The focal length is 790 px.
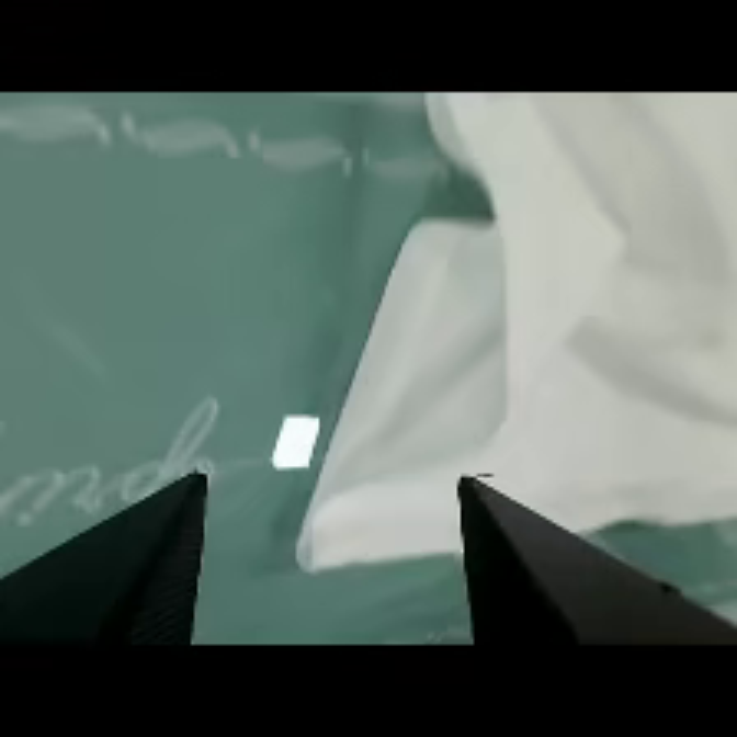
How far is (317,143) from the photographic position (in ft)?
0.755

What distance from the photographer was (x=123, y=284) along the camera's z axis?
224 mm

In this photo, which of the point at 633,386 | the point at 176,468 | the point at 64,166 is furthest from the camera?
the point at 633,386

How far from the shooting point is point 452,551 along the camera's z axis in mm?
346

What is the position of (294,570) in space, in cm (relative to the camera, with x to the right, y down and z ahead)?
(-1.9, 7.4, 31.0)

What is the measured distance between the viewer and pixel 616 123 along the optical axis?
0.889 feet

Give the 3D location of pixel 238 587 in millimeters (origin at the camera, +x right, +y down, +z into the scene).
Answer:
(-40, 78, 299)

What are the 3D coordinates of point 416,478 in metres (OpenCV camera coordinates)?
(0.029, 0.038, 0.311)

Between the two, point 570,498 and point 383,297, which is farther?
point 570,498

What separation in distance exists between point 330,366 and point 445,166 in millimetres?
75

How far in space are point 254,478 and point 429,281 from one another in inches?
3.59

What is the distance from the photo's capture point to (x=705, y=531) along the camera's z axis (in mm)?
436

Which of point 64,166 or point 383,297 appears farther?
point 383,297

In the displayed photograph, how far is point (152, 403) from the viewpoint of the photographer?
247mm

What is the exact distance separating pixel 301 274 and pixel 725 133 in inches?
6.77

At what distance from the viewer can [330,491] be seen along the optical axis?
0.969ft

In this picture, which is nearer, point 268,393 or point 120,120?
point 120,120

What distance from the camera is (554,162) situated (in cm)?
26.7

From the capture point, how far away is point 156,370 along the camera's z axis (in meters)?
0.241

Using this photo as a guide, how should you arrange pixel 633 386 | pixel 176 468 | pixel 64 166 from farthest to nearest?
pixel 633 386
pixel 176 468
pixel 64 166

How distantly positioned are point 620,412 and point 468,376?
90 millimetres

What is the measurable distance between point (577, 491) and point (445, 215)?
16.3 centimetres

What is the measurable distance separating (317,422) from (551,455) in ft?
0.387
